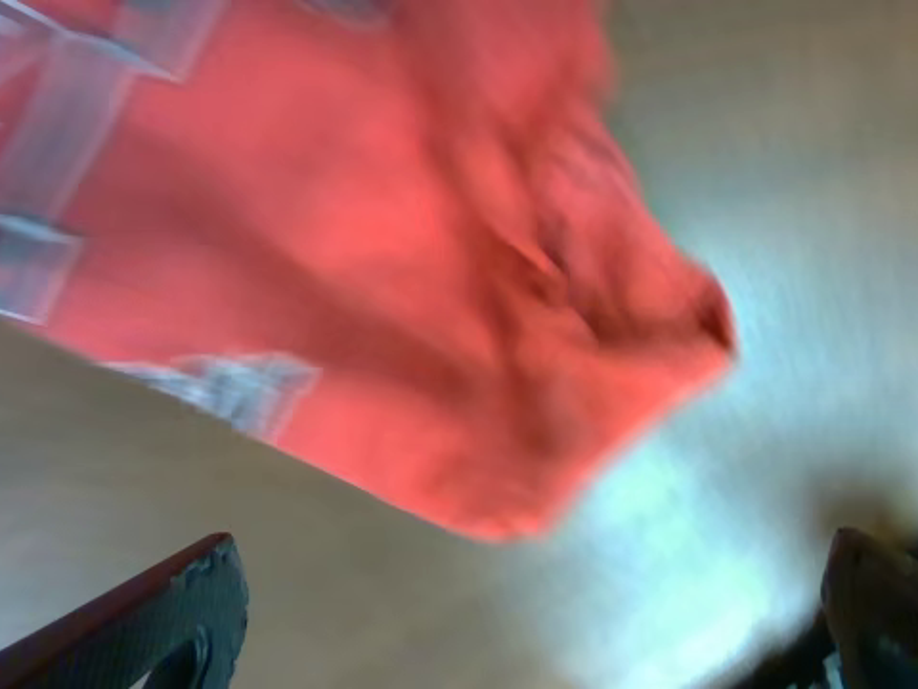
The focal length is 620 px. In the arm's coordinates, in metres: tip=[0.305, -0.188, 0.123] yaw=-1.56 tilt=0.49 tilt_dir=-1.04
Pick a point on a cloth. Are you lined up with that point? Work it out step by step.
Cloth: pixel (297, 203)
Where the gripper would land: (376, 369)
Gap right in the image ≈ -0.020 m
Gap up in the image ≈ 0.054 m
Image right, in the arm's axes = (cos(yaw), sin(yaw)) = (cos(-1.56), sin(-1.56)) = (0.011, -1.000)
Image up, in the arm's axes = (-sin(yaw), cos(yaw)) = (1.000, 0.011)
Move = gap right × image right + gap up × image up = -0.020 × (0.011, -1.000) + 0.054 × (1.000, 0.011) = (0.054, 0.021) m
New position = tip + move = (0.305, -0.188) + (0.054, 0.021) = (0.359, -0.167) m
Distance to move = √(0.054² + 0.021²) = 0.058 m
Lined up (within 0.02 m)? 0.058 ≥ 0.02, so no
